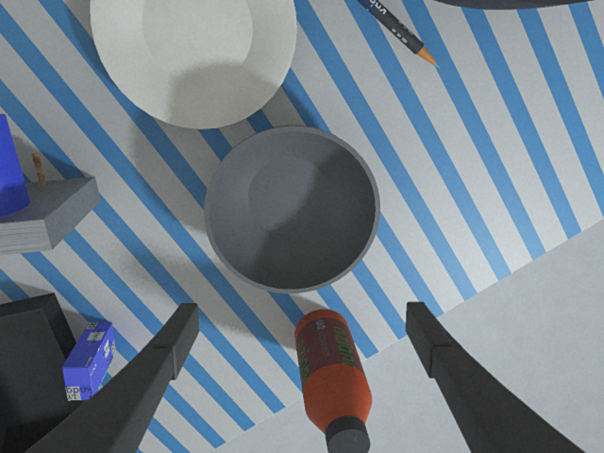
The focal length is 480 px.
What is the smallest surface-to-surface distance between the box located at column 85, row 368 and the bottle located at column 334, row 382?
About 166 millimetres.
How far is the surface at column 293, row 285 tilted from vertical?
About 9 deg.
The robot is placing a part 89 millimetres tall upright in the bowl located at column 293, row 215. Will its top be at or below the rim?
No.
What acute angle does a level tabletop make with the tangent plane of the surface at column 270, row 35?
About 24 deg.
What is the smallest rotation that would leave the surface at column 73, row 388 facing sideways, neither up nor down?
About 90 deg.
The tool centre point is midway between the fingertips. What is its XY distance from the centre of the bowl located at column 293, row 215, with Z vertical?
About 39 millimetres.
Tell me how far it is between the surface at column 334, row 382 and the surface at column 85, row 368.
About 193 millimetres.
